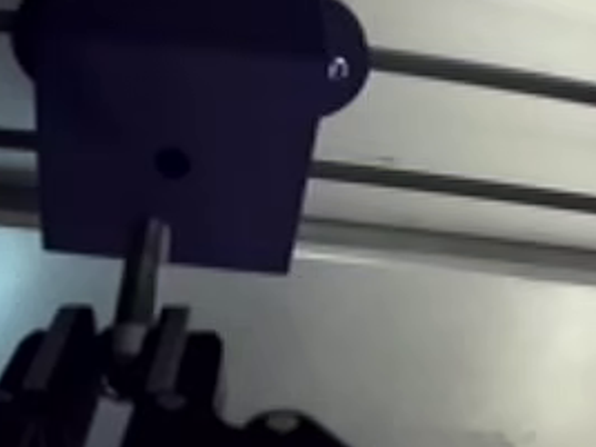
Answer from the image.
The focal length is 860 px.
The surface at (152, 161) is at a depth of 8.9 inches.
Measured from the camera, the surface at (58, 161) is 8.8 inches away.
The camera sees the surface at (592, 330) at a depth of 14.3 inches.
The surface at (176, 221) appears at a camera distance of 9.4 inches.
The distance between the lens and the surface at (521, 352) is 14.6 inches.
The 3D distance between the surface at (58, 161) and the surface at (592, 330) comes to 9.8 inches.
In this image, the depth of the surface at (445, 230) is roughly 13.3 inches.
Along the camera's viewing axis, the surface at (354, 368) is 14.8 inches out.
